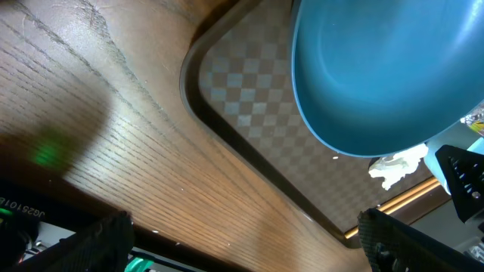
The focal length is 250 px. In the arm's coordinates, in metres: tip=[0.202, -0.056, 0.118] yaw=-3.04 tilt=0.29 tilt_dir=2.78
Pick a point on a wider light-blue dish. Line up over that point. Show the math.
Wider light-blue dish: at (387, 54)
Spot straight below the gripper: (201, 92)
Offset right in the picture: about 0.165 m
Offset up in the picture: about 0.024 m
Picture right, in the arm's axes = (cos(yaw), sin(yaw)) = (cos(-3.04), sin(-3.04)) = (-0.995, -0.101)
Picture up, in the arm's axes = (-sin(yaw), cos(yaw)) = (0.101, -0.995)
Move = offset right * picture right + offset up * picture up = 0.165 * (-0.995, -0.101) + 0.024 * (0.101, -0.995) = (-0.162, -0.041) m
New position = tip + move = (0.202, -0.056) + (-0.162, -0.041) = (0.040, -0.097) m
Distance to move = sqrt((-0.162)^2 + (-0.041)^2) = 0.167 m
Lined up before moving (within 0.02 m)? 0.167 >= 0.02, so no
